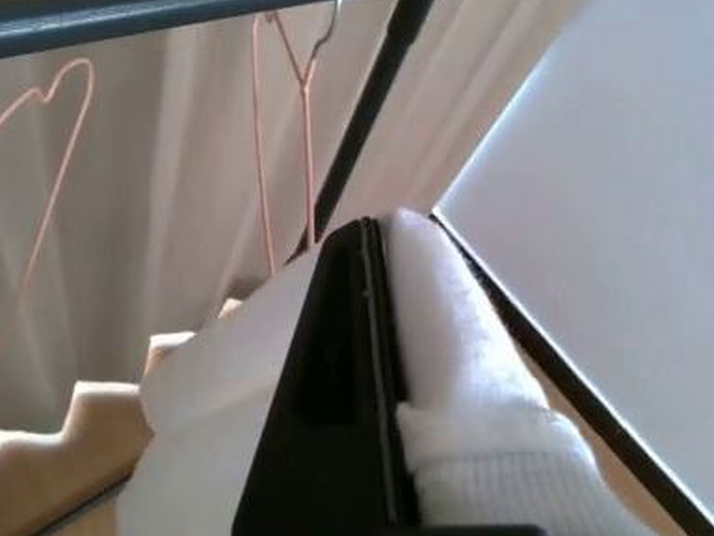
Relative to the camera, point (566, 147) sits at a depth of 1.49 meters.
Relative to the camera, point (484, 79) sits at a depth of 1.36 meters.
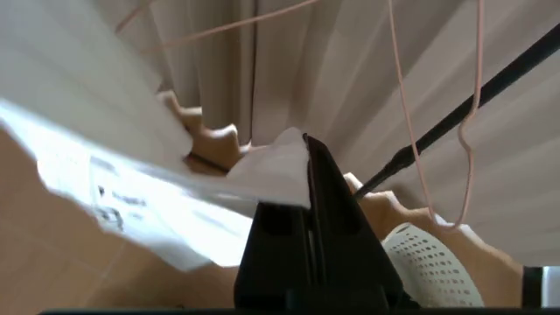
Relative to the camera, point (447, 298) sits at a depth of 1.06 meters.
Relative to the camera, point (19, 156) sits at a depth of 1.28 meters.
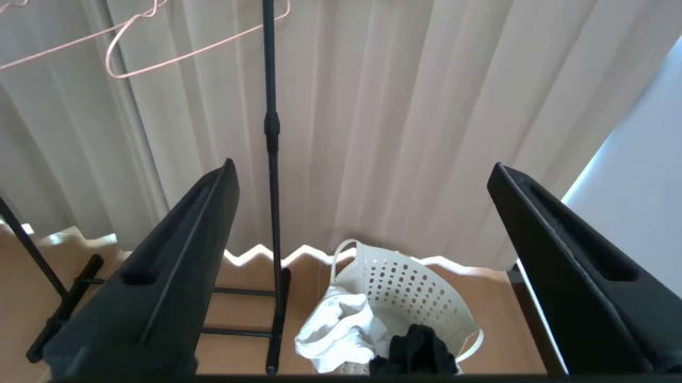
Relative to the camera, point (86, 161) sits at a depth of 1.14 meters.
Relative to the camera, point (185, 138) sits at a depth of 1.12 meters.
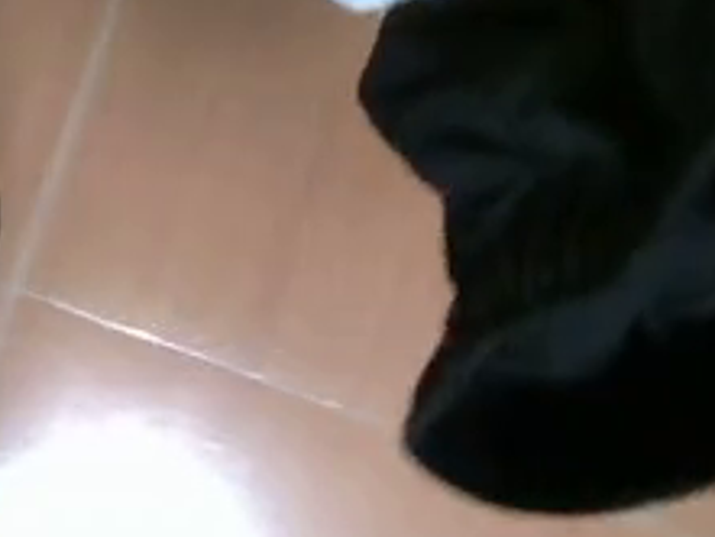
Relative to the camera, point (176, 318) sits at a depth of 0.68 meters.
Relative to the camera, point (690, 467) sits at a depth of 0.34 meters.
